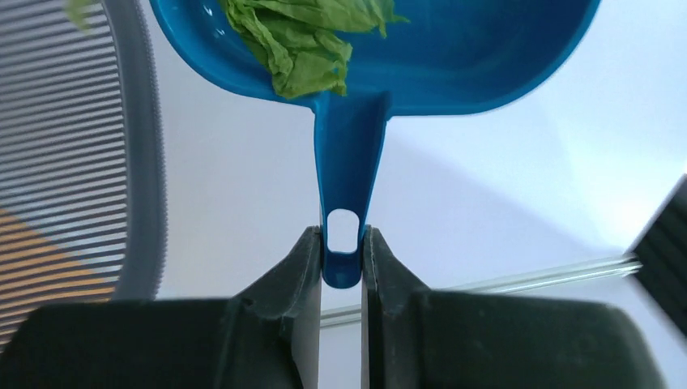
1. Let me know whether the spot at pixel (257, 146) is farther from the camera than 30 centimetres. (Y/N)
Y
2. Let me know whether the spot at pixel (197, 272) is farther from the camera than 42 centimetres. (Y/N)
Y
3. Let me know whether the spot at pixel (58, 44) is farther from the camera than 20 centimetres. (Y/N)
Y
